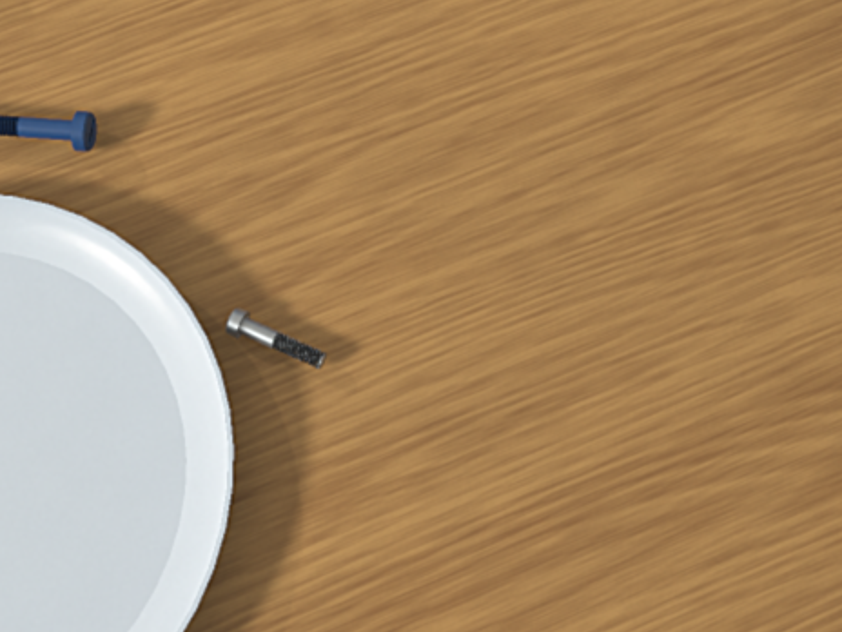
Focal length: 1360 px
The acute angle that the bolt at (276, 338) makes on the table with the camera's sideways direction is 25°.
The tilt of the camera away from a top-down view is 17°.
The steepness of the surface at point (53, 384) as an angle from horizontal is 0°.
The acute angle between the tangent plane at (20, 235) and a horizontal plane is 25°.
